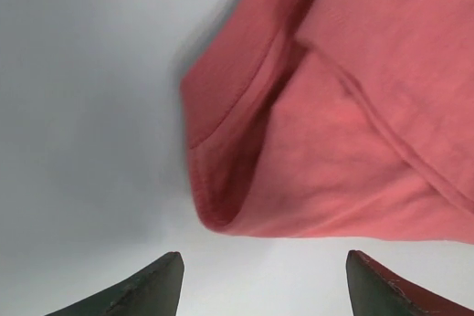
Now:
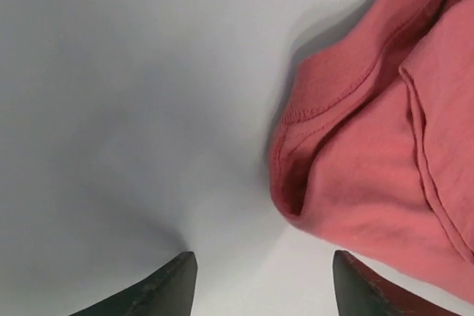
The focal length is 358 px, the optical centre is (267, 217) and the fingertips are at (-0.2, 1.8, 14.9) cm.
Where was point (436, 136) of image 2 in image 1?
[386, 92]
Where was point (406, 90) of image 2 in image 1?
[319, 57]
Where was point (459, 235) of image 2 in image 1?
[454, 187]
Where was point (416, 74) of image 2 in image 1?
[317, 38]
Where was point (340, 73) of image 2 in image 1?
[224, 76]
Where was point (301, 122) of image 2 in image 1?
[205, 140]
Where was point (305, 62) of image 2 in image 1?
[183, 81]
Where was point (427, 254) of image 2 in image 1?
[419, 215]
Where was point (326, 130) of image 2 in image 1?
[236, 134]
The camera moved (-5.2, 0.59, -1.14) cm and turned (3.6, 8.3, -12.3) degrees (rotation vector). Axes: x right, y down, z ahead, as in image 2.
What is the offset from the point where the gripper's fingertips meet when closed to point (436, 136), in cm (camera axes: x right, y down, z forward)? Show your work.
Match in image 1: (386, 92)
Lens distortion: small
With the camera's turn undone = (386, 92) rotated by (-3.6, -8.3, 12.3) degrees = (349, 142)
Disparity in x = 349 - 436 = -87 px
Pixels from centre = 349 - 267 = 82 px
Depth = (focal length · move right - pixels from centre · move ahead) / disparity = (358 · (-5.2) - 82 · (-1.14)) / (-87) = (-1861.6 - (-93.48)) / (-87) = -1768.12 / (-87) = 20.3 cm
Right of the camera = (x - centre x) · depth / focal length = (436 - 267) · 20.3 / 358 = 9.6 cm
Down from the camera = (y - centre y) · depth / focal length = (136 - 217) · 20.3 / 358 = -4.6 cm
From the fingertips = (right, down, depth) - fingertips = (9.6, -4.6, 20.3) - (-0.2, 1.8, 14.9) = (9.8, -6.4, 5.4) cm
Is that point where the fingertips would close? no
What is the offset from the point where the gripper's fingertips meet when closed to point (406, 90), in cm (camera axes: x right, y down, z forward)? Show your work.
Match in image 1: (319, 57)
Lens distortion: small
With the camera's turn undone = (319, 57) rotated by (-3.6, -8.3, 12.3) degrees = (296, 94)
Disparity in x = 296 - 406 = -110 px
Pixels from centre = 296 - 267 = 29 px
Depth = (focal length · move right - pixels from centre · move ahead) / disparity = (358 · (-5.2) - 29 · (-1.14)) / (-110) = (-1861.6 - (-33.06)) / (-110) = -1828.54 / (-110) = 16.6 cm
Right of the camera = (x - centre x) · depth / focal length = (406 - 267) · 16.6 / 358 = 6.4 cm
Down from the camera = (y - centre y) · depth / focal length = (90 - 217) · 16.6 / 358 = -5.9 cm
From the fingertips = (right, down, depth) - fingertips = (6.4, -5.9, 16.6) - (-0.2, 1.8, 14.9) = (6.6, -7.7, 1.7) cm
Is that point where the fingertips would close? no
